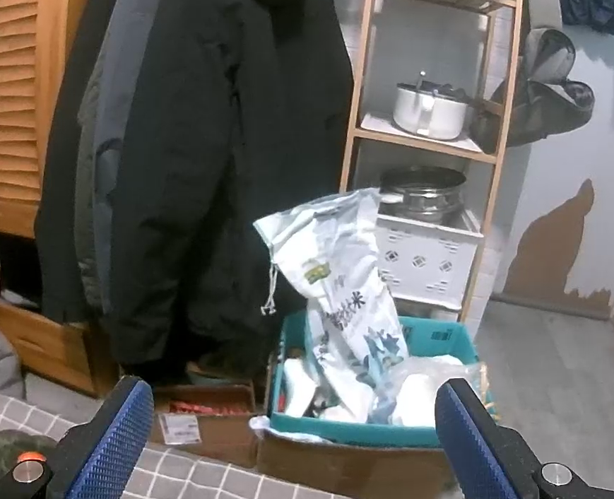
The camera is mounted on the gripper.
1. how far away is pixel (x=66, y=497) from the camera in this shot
Around 60mm.
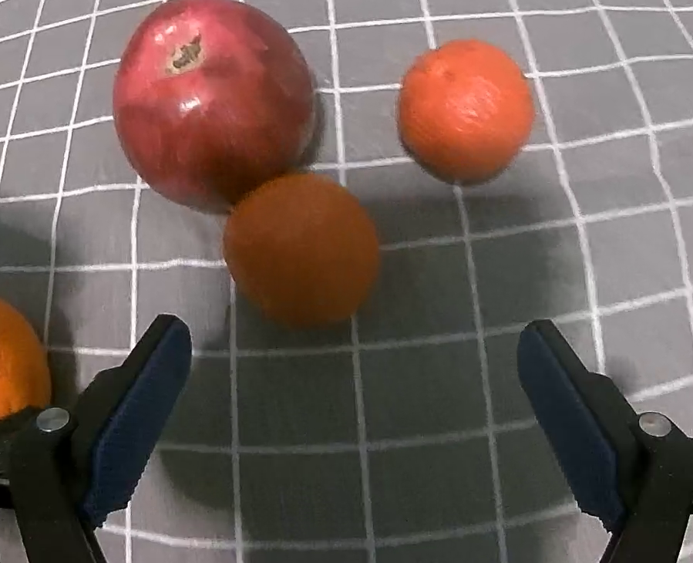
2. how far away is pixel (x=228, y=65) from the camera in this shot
Around 116mm.
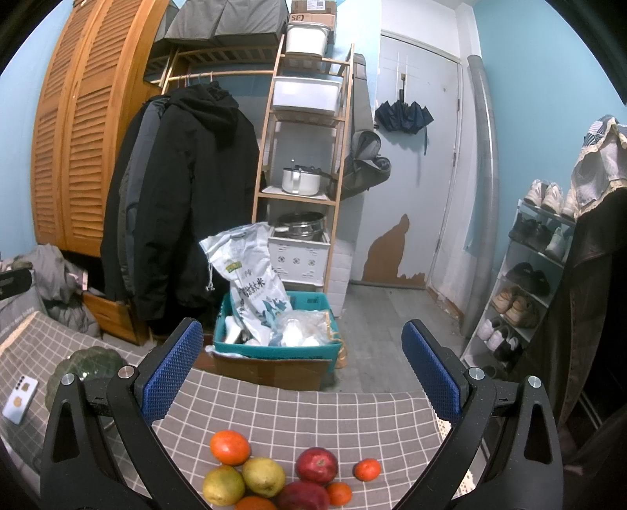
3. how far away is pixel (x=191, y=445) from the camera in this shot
Around 282mm.
